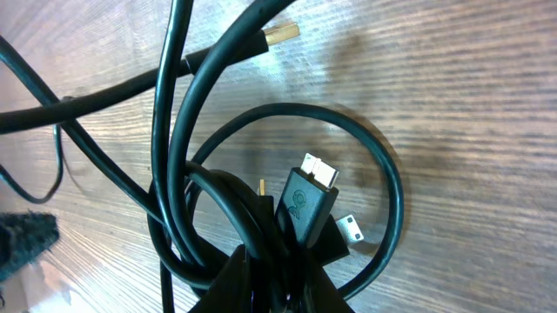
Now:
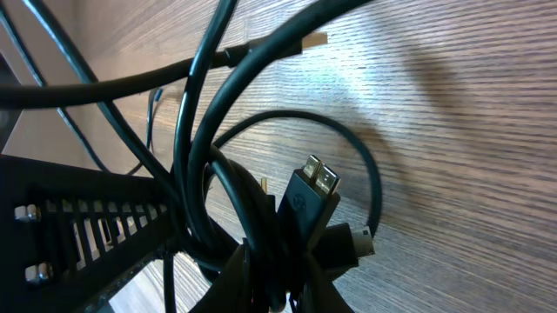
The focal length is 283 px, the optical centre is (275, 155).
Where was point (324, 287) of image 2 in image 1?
on the gripper
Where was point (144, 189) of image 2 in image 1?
moved
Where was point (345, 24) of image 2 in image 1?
out of view
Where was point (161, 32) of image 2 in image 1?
[49, 32]
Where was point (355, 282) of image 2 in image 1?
hidden
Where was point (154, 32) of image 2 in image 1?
[42, 33]
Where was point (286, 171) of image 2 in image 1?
hidden
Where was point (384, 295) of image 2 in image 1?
hidden
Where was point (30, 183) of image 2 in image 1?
out of view
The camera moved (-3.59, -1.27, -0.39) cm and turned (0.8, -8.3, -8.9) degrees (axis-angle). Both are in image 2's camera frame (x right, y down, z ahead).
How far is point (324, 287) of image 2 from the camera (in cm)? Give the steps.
In image 1: it moves with the camera, so can't triangulate
Estimated depth ≈ 6.4 cm
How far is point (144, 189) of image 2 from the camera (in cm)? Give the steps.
In image 1: it moved, so can't triangulate
Estimated depth ≈ 13.0 cm
